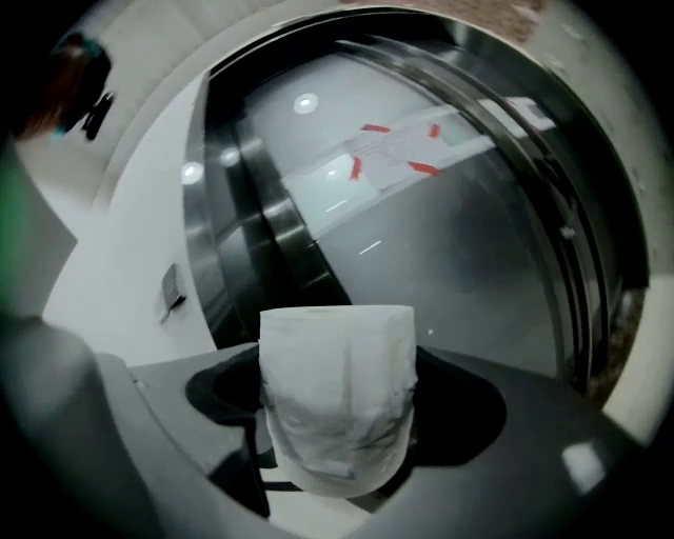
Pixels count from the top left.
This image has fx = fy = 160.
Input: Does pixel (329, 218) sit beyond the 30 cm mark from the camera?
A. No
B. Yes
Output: B. Yes
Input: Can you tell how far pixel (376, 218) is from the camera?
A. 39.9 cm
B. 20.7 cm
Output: A. 39.9 cm
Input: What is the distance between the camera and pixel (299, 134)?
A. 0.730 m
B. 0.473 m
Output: B. 0.473 m
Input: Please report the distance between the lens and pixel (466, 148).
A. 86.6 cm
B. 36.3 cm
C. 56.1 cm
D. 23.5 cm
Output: B. 36.3 cm
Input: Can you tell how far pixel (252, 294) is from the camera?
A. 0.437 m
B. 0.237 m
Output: B. 0.237 m
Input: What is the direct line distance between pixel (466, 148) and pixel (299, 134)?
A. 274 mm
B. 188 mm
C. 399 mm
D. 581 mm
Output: D. 581 mm
